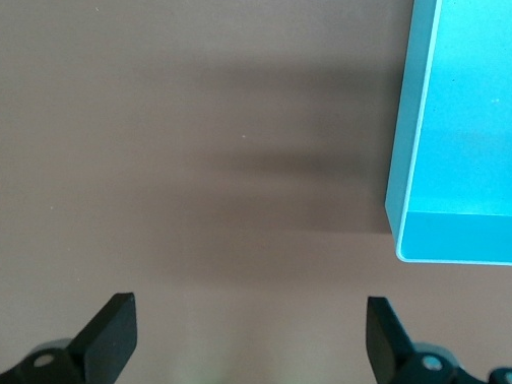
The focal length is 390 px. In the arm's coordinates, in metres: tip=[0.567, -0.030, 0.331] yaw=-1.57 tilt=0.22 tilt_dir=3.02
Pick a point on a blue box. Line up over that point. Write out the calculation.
Blue box: pixel (496, 176)
Going straight down, the gripper lands at: (276, 123)
Gap right in the picture ~ 0.279 m
Gap up in the picture ~ -0.071 m
Picture right, in the arm's axes = (cos(yaw), sin(yaw)) = (cos(-1.57), sin(-1.57)) = (0.001, -1.000)
Picture up, in the arm's axes = (-sin(yaw), cos(yaw)) = (1.000, 0.001)
Move = gap right * picture right + gap up * picture up = 0.279 * (0.001, -1.000) + (-0.071) * (1.000, 0.001) = (-0.071, -0.279) m
Target = tip + move = (0.567, -0.030) + (-0.071, -0.279) = (0.496, -0.309) m
Distance to move = sqrt((-0.071)**2 + (-0.279)**2) = 0.288 m
Already lined up (within 0.02 m)? 0.288 >= 0.02, so no
